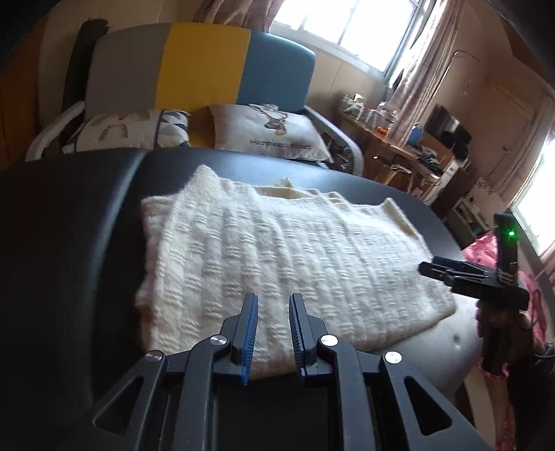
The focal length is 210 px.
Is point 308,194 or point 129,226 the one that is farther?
point 308,194

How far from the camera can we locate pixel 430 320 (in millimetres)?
236

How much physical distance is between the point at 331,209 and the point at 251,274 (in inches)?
7.07

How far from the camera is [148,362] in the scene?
60 mm

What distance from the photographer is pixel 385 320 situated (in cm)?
20.2

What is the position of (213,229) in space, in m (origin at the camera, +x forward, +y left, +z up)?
(0.207, 0.059, 0.013)

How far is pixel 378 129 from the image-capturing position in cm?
117.0

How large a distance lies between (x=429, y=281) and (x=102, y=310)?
1.474 ft

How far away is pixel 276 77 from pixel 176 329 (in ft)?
3.618

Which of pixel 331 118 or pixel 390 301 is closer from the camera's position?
pixel 390 301

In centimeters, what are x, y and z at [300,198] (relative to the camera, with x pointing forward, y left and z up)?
(31.4, -4.2, 6.6)

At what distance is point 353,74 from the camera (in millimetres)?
1108

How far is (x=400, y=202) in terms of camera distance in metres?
0.537

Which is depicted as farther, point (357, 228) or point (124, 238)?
point (357, 228)

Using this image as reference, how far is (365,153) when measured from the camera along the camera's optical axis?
1181 mm

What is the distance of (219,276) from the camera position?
0.177 metres

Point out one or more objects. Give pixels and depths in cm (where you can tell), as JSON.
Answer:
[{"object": "black round table", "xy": [69, 243]}, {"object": "cream knitted sweater", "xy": [278, 239], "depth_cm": 21.8}, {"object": "armchair", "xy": [205, 66], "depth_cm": 66.3}, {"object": "cluttered wooden desk", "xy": [389, 139]}]

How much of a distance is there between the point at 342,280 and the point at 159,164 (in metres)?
0.347
